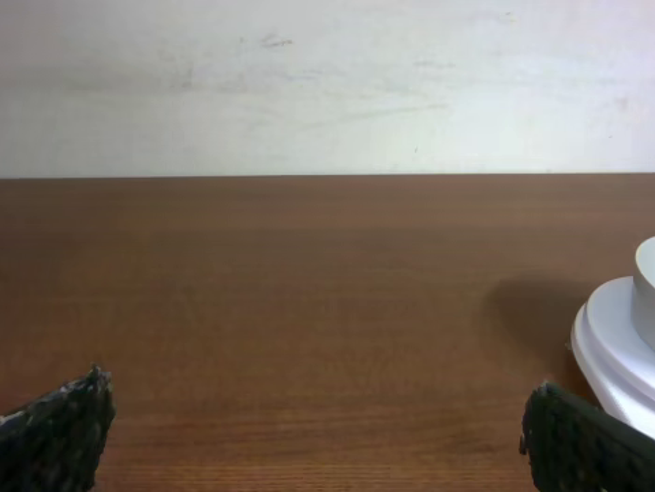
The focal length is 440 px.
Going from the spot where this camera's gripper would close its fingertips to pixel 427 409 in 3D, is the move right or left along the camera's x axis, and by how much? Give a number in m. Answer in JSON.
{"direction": "right", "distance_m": 0.068}

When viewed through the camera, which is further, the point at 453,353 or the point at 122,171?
the point at 122,171

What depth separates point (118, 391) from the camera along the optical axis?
0.305m

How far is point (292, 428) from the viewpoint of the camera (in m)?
0.281

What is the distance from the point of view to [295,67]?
1.821 ft

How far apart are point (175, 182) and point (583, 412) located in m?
0.594

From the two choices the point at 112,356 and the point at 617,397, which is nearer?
the point at 617,397

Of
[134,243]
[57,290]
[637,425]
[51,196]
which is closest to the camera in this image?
[637,425]

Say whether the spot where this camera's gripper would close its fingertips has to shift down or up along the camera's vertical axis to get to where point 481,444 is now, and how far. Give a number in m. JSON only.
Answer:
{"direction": "down", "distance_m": 0.088}

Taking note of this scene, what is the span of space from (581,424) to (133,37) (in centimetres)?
60.6

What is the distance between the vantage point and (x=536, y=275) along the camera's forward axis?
0.421m

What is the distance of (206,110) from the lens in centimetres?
58.0

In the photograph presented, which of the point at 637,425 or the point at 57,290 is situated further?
the point at 57,290

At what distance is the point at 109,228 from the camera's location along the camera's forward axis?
0.497m

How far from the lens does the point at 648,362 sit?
272 mm

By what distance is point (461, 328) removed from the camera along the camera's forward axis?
0.358 meters

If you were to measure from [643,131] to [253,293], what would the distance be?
0.572 meters

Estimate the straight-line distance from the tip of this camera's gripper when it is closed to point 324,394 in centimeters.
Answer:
21.9

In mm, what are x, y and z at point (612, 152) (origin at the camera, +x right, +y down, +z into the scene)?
(396, -130, 614)

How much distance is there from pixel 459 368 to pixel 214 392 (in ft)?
0.574

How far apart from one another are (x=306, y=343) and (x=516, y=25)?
0.461m

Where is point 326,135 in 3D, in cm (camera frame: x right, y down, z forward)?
(-0.1, -14.8, 59.9)

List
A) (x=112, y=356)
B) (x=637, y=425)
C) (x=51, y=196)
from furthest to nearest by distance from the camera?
(x=51, y=196) → (x=112, y=356) → (x=637, y=425)

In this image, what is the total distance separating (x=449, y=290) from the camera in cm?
40.0

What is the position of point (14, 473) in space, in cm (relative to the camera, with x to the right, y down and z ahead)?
(-4.7, 3.4, 6.6)

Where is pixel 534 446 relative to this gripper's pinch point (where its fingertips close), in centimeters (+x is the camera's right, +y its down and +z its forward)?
(4.6, 1.0, 0.1)

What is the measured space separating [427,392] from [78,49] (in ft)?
1.837
